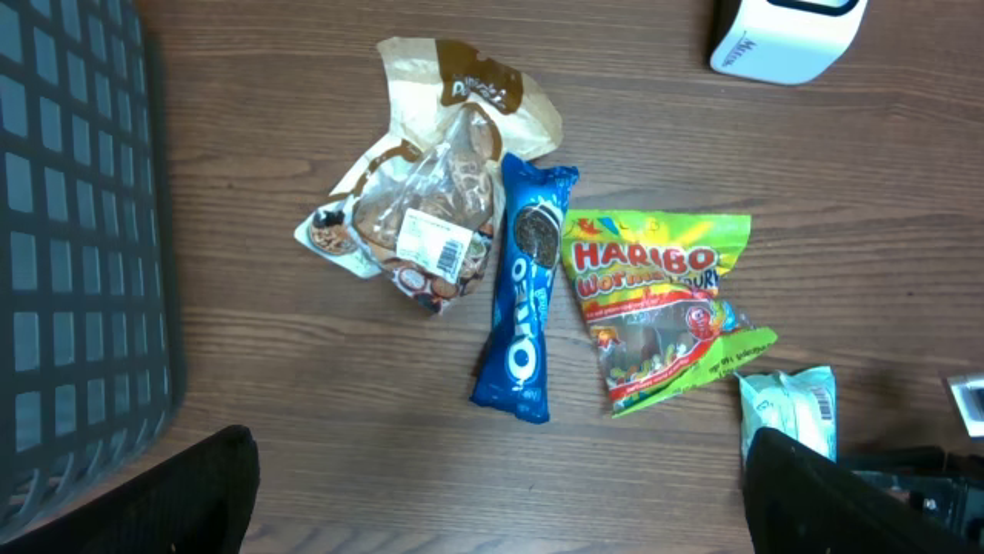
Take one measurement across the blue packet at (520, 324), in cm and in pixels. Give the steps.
Real size ≈ 18.1 cm
Edge pixels: (509, 411), (541, 170)
Apparent size = √((541 − 509)² + (411 − 170)²) = 243 px
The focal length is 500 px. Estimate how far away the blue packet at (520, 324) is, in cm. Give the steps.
Distance = focal length × real size ÷ apparent size = 500 × 18.1 ÷ 243 = 37.2 cm
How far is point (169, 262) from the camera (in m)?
0.379
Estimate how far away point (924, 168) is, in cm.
42.0
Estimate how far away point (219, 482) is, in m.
0.085
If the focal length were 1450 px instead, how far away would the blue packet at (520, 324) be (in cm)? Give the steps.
Distance = focal length × real size ÷ apparent size = 1450 × 18.1 ÷ 243 = 108.0 cm
